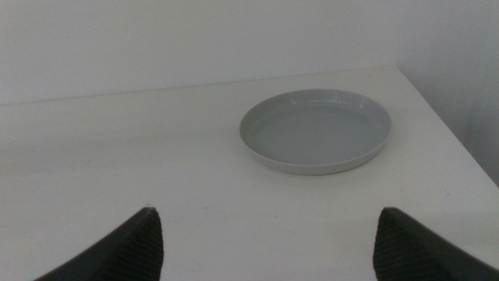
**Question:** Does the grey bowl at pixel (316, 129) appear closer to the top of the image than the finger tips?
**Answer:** yes

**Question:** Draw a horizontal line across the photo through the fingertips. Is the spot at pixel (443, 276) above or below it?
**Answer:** below

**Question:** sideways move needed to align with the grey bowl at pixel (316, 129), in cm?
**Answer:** right by 7.8

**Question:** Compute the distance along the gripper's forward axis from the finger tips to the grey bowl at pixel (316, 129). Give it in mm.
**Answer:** 332

